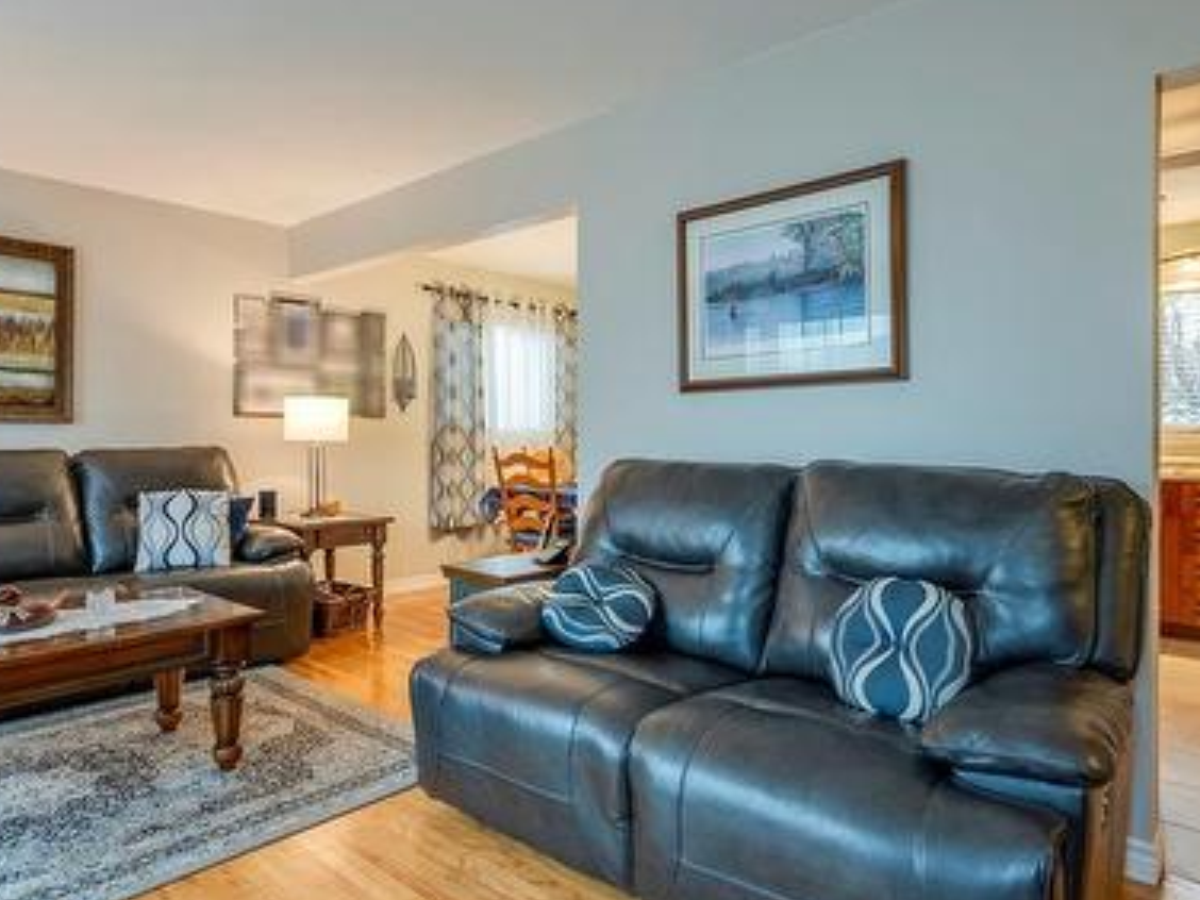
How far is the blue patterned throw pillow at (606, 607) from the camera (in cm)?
227.7
